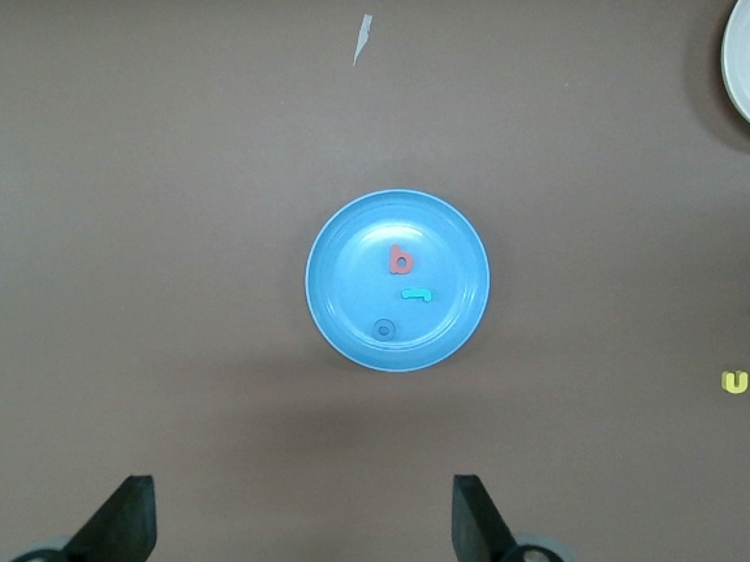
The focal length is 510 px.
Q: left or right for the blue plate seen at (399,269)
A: Right
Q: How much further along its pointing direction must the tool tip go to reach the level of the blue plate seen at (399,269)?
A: 0.403 m
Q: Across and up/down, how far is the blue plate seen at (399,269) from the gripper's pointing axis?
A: 0.078 m right / 0.056 m up
